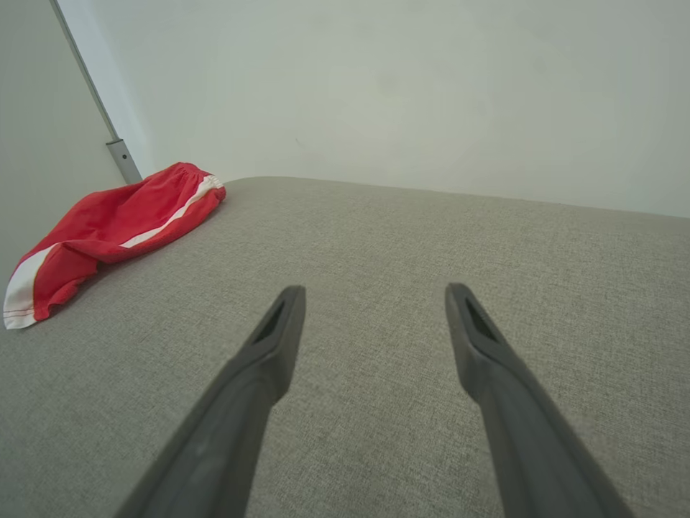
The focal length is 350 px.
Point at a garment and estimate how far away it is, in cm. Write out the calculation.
Pixel: (110, 231)
Opposite edges: (5, 295), (206, 172)
Apparent size = √((206 − 5)² + (295 − 172)²) = 236 px
True size ≈ 24.3 cm
Depth = focal length × true size / apparent size = 350 × 24.3 / 236 = 36.0 cm
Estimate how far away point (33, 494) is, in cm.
18.3
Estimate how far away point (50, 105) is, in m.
0.792
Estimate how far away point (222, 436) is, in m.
0.063
